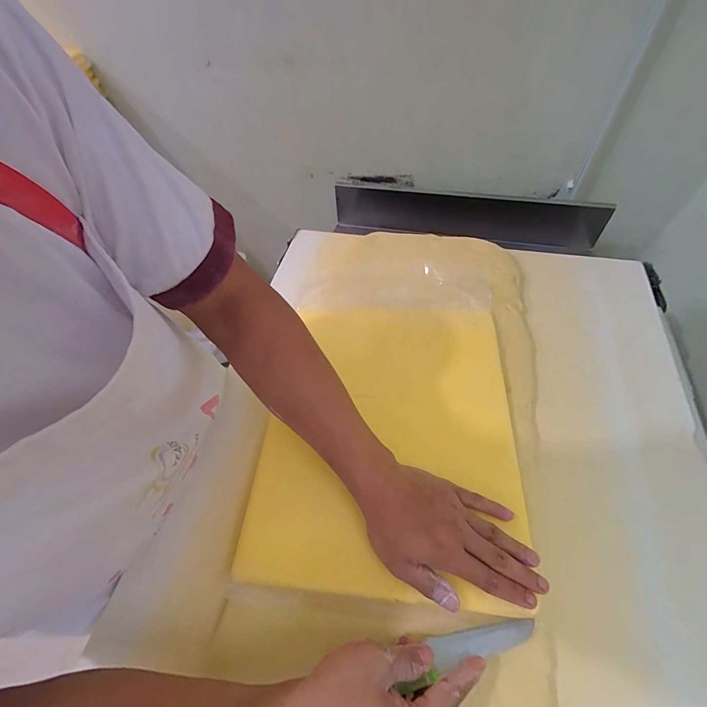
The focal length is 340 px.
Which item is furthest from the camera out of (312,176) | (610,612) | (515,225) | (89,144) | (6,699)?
(312,176)

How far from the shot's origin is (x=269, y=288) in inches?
12.97

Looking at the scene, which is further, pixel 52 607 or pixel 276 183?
pixel 276 183

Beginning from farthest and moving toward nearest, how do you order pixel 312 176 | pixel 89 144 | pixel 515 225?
pixel 312 176
pixel 515 225
pixel 89 144

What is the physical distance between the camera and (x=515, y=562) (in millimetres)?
304

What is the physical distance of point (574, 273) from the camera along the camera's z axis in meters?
0.573

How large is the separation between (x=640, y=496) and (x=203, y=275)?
0.485m

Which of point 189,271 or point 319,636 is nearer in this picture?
point 189,271

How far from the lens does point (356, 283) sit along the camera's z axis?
0.525m

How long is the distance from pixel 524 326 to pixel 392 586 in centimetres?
37.7

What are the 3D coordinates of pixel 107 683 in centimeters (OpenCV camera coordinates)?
(-17.8, 23.9, 24.6)

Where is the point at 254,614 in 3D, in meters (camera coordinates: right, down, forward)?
(-0.090, 0.236, 0.307)

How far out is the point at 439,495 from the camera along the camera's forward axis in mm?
321

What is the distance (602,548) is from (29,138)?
1.833 ft

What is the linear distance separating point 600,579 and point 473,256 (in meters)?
0.451

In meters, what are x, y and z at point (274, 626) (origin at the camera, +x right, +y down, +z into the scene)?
(-0.070, 0.242, 0.301)

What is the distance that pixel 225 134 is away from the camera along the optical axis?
88.9 cm

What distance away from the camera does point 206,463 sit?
0.422 metres

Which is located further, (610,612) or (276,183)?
(276,183)

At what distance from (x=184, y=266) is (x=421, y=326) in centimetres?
28.9

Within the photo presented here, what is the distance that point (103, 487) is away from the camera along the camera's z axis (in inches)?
9.34

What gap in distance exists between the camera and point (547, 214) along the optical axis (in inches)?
29.85

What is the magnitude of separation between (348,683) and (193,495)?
0.869ft
